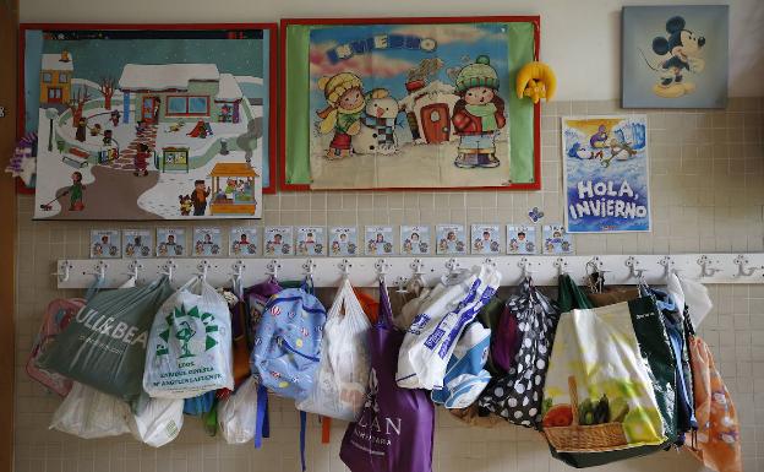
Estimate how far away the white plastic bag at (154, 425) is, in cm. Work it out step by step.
Edge pixels: (130, 421), (183, 421)
Real size ≈ 16.4 cm
Apparent size = 183 - 130 = 53 px
Focal length ≈ 590 px
Depth = focal length × real size / apparent size = 590 × 16.4 / 53 = 182.6 cm
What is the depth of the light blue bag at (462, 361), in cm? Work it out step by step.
Edge pixels: (489, 328), (448, 409)
Real size ≈ 26.9 cm
Apparent size = √((489 - 448)² + (409 - 328)²) = 91 px
Depth = focal length × real size / apparent size = 590 × 26.9 / 91 = 174.4 cm
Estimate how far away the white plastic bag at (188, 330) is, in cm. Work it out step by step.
Edge pixels: (195, 276), (194, 397)
Real size ≈ 35.7 cm
Apparent size = √((195 - 194)² + (397 - 276)²) = 121 px
Depth = focal length × real size / apparent size = 590 × 35.7 / 121 = 174.1 cm
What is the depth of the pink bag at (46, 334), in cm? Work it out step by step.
Edge pixels: (73, 297), (58, 395)
Real size ≈ 32.6 cm
Apparent size = √((73 - 58)² + (395 - 297)²) = 99 px
Depth = focal length × real size / apparent size = 590 × 32.6 / 99 = 194.3 cm
